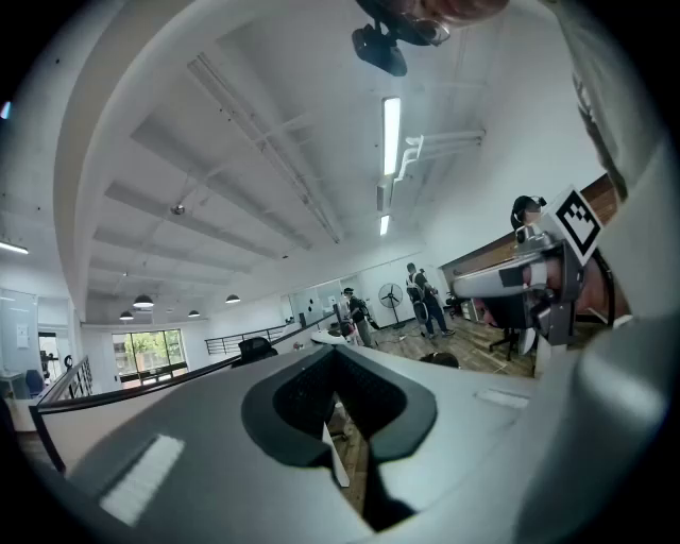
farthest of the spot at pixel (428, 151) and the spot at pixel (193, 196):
The spot at pixel (193, 196)
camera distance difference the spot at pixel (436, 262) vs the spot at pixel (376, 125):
303 centimetres
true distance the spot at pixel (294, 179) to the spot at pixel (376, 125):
153 centimetres
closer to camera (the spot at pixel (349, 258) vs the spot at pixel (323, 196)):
The spot at pixel (323, 196)
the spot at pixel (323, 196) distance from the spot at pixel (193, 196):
264 centimetres
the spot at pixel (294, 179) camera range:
241 centimetres
